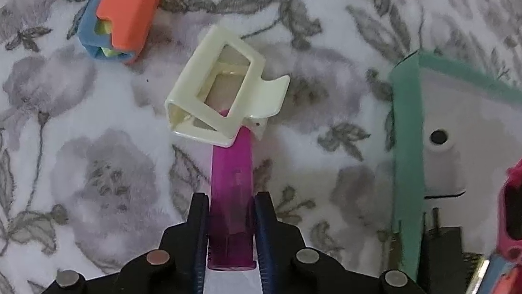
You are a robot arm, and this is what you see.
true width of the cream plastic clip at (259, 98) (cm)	5
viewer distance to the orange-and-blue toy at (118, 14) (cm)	15
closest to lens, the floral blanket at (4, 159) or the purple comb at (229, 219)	purple comb
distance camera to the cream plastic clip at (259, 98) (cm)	13
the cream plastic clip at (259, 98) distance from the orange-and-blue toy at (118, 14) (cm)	9
